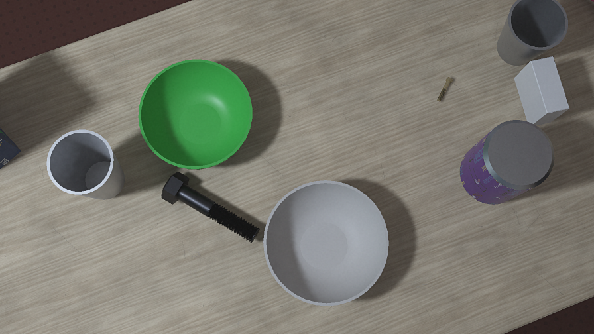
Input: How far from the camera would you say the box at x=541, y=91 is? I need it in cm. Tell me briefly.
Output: Somewhere near 80.8 cm.
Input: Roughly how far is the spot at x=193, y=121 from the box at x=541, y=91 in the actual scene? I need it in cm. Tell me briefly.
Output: Around 39.9 cm, point to point.
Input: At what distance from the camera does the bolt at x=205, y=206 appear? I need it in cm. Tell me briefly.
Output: About 81.3 cm.
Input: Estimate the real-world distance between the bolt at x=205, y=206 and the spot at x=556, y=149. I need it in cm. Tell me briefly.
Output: roughly 41.8 cm
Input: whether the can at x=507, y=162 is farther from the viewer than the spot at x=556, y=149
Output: no
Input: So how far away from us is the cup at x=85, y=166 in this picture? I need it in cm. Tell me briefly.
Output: I'd say 82.9 cm.
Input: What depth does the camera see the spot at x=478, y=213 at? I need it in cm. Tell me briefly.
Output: 84.2 cm.
